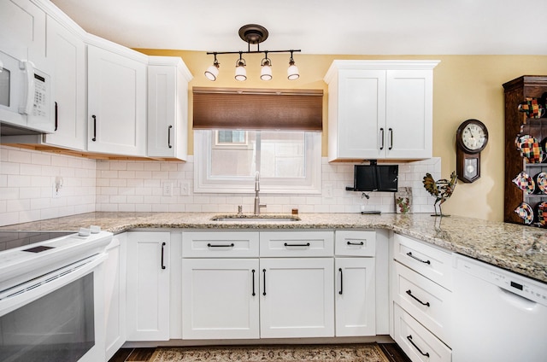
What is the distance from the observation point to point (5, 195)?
157 centimetres

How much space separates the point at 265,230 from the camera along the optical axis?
1.76 metres

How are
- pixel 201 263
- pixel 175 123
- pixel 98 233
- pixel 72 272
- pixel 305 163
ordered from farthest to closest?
pixel 305 163 > pixel 175 123 > pixel 201 263 > pixel 98 233 > pixel 72 272

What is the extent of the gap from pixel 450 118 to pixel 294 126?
1.51m

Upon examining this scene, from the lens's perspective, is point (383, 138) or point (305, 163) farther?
point (305, 163)

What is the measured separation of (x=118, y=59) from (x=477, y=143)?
10.4ft

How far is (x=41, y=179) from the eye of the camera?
180 cm

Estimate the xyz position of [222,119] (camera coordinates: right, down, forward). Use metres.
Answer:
(-0.47, -0.58, 2.34)

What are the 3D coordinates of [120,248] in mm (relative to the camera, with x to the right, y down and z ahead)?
(-1008, 443, 1659)

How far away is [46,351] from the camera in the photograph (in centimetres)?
102

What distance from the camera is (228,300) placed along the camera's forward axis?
1.74 m

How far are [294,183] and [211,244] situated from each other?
3.49ft

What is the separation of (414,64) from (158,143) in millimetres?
2185

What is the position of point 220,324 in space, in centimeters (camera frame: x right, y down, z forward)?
(-37, 100, 174)

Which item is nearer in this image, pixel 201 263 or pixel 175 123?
pixel 201 263

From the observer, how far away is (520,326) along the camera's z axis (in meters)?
0.90

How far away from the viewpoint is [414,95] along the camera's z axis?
208 cm

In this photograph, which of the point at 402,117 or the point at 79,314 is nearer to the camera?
the point at 79,314

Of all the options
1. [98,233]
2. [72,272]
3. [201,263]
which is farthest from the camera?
[201,263]

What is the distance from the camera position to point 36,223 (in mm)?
1693

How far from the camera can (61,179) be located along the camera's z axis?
1.97 metres

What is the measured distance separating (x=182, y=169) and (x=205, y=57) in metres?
1.09

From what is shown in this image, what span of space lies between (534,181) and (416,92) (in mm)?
1380
